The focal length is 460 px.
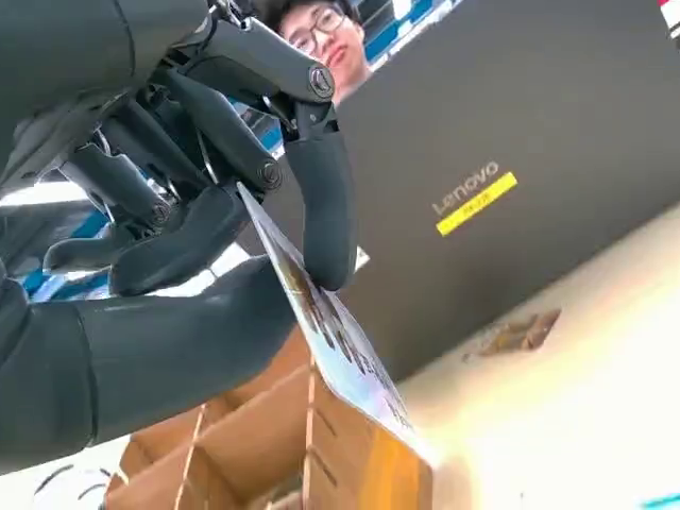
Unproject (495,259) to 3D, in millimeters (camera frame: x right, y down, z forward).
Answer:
(136, 4, 412)

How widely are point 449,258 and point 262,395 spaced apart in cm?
21.4

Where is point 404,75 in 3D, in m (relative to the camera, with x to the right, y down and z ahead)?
(0.047, -0.132, 0.339)

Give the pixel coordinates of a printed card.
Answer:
[329,330]

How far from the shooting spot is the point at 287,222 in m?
0.379

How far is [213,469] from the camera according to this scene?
0.281 m

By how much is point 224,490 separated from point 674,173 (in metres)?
0.423

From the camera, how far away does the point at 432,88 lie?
0.345m

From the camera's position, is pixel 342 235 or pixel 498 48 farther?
pixel 498 48

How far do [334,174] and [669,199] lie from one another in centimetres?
38.0

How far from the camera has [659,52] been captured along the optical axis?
34.9cm

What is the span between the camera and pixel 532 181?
0.385 metres

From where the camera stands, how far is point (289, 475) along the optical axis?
276mm

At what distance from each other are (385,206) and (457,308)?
0.124 meters

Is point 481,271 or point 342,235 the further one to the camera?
point 481,271

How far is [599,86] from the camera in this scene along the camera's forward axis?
0.357m

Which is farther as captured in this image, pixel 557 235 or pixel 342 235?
pixel 557 235

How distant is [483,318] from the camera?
1.434 ft
